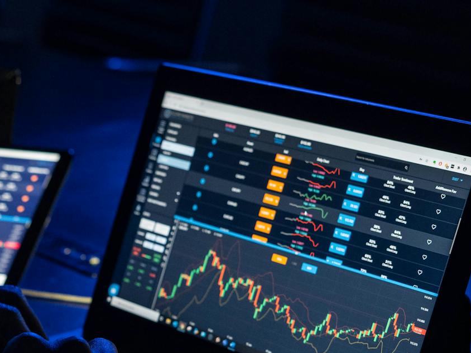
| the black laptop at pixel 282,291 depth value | 37.1 inches |
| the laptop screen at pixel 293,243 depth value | 37.2 inches |
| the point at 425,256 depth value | 34.7 inches |
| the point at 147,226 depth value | 40.0 inches |
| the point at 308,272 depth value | 36.8 inches |
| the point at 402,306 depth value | 35.0 inches |
